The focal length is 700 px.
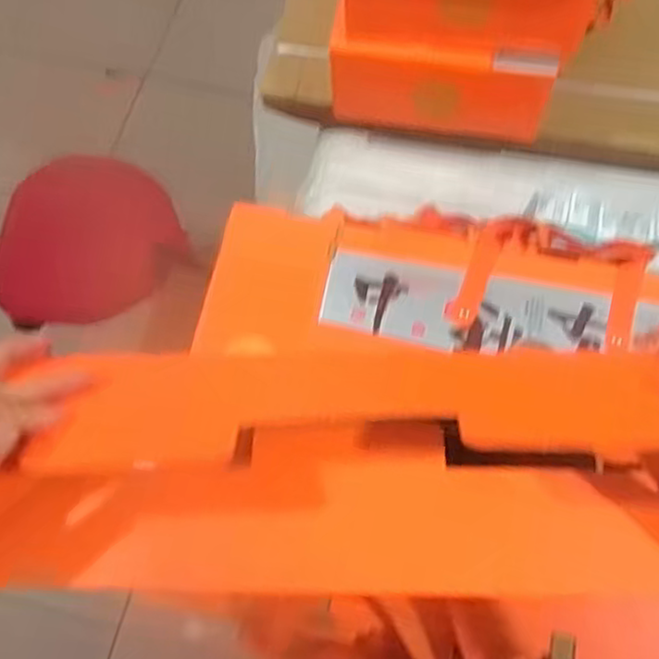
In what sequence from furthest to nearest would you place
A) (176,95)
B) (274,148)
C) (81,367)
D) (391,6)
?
(176,95), (274,148), (391,6), (81,367)

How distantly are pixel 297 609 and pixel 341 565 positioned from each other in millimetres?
301

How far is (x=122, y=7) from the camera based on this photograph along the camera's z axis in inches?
78.51

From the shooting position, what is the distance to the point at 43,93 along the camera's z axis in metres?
1.962

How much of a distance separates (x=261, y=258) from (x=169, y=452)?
0.362m

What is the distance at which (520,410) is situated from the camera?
383mm

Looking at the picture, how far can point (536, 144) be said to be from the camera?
86.6cm

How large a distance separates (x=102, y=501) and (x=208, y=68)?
1606mm

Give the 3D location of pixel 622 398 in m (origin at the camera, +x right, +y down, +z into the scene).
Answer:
(0.155, 0.036, 0.368)

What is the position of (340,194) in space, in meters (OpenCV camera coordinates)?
(0.014, -0.172, 0.877)

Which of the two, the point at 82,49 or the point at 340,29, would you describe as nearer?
the point at 340,29

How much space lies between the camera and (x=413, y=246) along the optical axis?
726 mm

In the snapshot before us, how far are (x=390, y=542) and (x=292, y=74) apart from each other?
0.668m

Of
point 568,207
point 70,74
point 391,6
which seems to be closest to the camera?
point 391,6

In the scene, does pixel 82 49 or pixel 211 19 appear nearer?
pixel 211 19

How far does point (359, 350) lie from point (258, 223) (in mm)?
350

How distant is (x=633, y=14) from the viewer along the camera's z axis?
33.58 inches

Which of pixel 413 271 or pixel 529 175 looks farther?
pixel 529 175

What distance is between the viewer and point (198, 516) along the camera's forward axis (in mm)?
385

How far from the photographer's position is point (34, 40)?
2.017 m

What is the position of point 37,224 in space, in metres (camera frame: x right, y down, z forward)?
(-0.464, -0.169, 1.113)

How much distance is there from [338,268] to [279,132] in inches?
23.13

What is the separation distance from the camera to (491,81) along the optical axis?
2.411 feet
